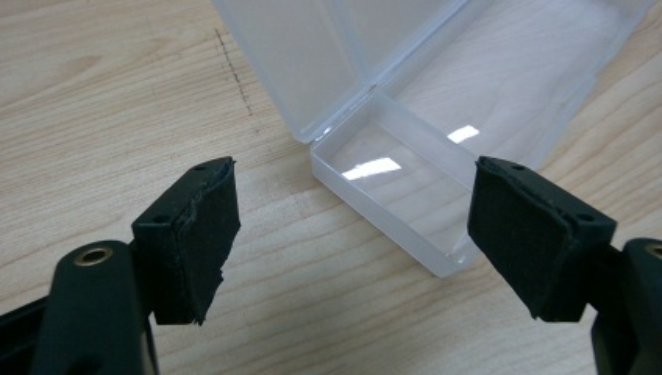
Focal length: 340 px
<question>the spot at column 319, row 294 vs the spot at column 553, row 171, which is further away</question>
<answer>the spot at column 553, row 171</answer>
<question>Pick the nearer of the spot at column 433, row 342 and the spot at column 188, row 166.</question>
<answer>the spot at column 433, row 342</answer>
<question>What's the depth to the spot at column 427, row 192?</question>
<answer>14.5 centimetres</answer>
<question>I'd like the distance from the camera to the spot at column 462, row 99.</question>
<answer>16.7 centimetres</answer>
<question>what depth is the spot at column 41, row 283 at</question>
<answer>12.3 centimetres</answer>
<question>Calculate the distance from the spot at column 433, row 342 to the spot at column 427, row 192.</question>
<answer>5.9 centimetres</answer>
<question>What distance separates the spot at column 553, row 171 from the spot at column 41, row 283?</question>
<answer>21.3 centimetres</answer>
